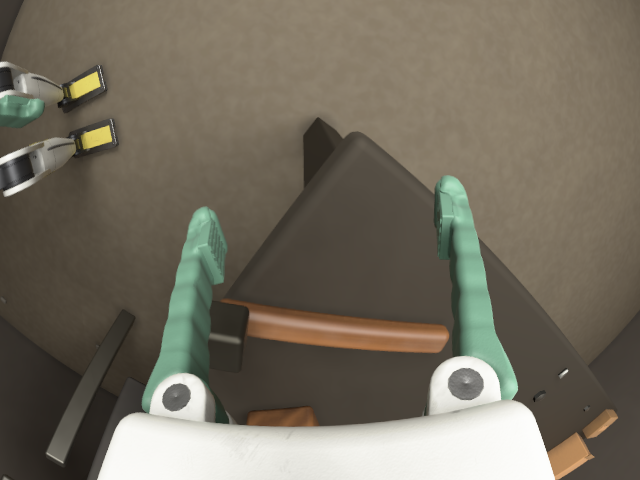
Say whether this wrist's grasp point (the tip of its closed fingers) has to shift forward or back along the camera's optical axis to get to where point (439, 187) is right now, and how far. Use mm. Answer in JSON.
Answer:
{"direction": "back", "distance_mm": 22}

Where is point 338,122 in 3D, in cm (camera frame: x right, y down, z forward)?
(5.9, -37.5, 93.4)

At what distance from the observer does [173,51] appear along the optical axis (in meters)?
0.782

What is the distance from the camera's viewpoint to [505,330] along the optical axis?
1.174 ft

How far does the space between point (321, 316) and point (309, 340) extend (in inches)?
1.09

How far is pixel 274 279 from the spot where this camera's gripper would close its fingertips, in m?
0.138

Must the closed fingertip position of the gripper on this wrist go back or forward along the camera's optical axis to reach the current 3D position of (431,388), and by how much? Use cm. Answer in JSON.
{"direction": "back", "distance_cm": 11.1}

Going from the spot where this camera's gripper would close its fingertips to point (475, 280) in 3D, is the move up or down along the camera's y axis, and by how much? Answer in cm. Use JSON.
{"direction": "down", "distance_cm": 2.9}

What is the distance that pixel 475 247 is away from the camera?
111 millimetres

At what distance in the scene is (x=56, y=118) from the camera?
2.685 ft

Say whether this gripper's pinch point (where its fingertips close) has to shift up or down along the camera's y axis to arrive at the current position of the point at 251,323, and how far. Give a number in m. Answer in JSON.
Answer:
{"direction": "down", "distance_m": 0.096}

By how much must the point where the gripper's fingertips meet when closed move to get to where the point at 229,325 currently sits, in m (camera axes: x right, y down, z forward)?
(-0.082, 0.090, 0.077)

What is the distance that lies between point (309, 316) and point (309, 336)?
0.067 feet

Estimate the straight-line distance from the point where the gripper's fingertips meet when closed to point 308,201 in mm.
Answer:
91

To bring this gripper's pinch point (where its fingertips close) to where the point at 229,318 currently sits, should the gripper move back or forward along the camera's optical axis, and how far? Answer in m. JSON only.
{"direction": "forward", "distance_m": 0.085}

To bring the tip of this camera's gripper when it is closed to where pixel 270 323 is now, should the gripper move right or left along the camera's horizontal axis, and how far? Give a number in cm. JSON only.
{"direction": "left", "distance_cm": 5.1}

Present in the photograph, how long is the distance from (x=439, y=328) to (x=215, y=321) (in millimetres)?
239

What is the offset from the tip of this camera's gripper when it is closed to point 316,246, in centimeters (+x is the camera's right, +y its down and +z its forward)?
(-0.6, 2.1, 10.4)

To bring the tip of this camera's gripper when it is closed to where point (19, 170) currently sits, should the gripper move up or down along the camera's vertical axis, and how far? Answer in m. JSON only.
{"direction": "up", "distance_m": 0.135}

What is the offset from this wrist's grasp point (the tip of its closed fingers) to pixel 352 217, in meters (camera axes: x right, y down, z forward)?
(0.025, -0.005, 0.092)
